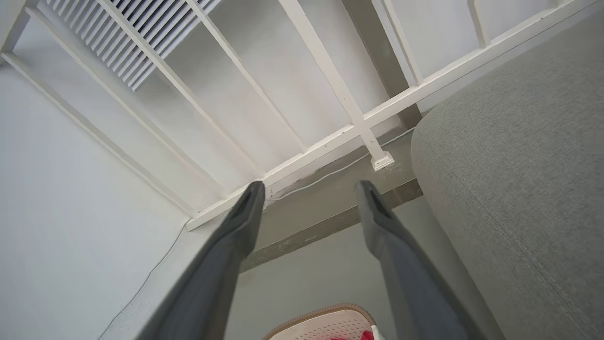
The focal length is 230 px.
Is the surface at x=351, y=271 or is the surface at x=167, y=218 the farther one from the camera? the surface at x=167, y=218
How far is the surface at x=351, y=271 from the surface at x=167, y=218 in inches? ~31.2 inches
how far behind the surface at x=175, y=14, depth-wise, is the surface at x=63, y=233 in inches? ~6.3 inches
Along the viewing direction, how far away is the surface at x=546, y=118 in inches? ~9.1 inches
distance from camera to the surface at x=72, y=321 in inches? ~32.5 inches
